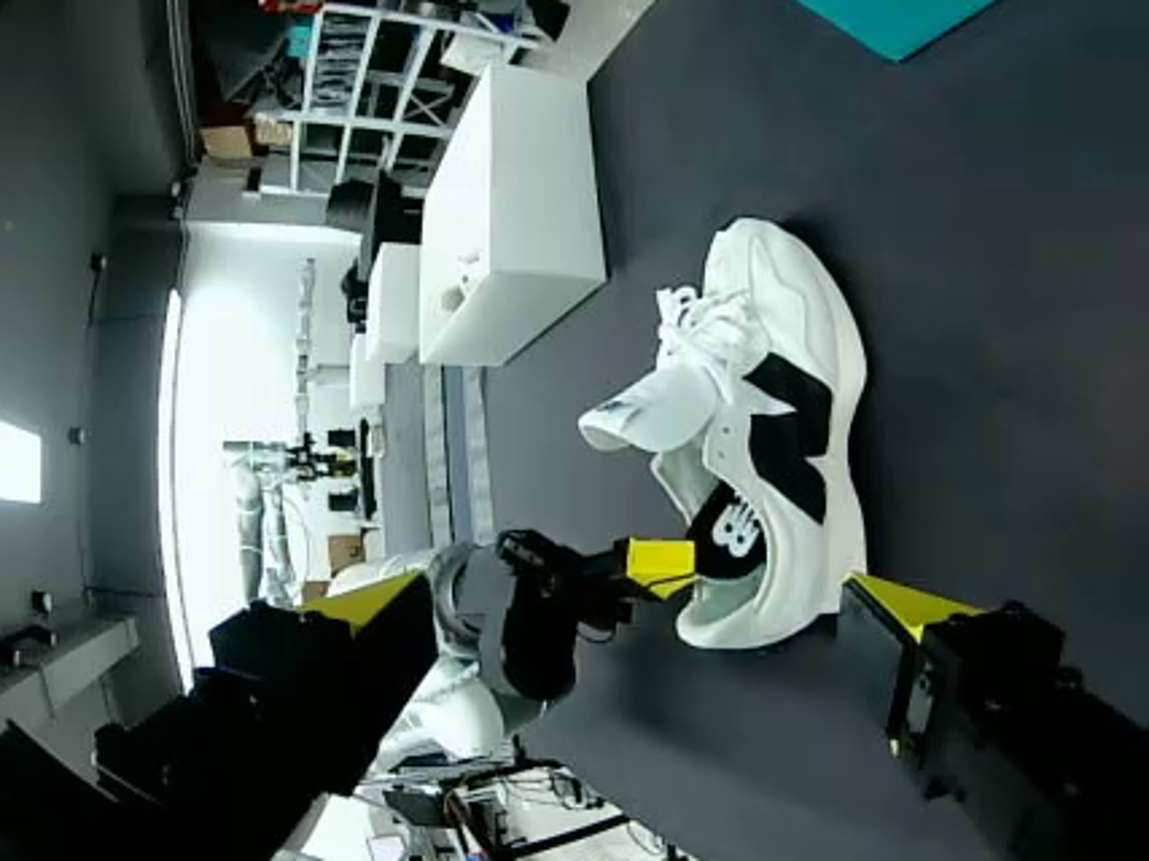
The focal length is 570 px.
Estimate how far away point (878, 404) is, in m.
0.339
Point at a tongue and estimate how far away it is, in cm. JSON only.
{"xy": [665, 407], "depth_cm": 31.8}
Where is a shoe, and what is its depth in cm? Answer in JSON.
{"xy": [744, 413], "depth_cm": 32.7}
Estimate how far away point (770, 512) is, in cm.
31.1
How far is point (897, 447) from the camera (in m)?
0.326
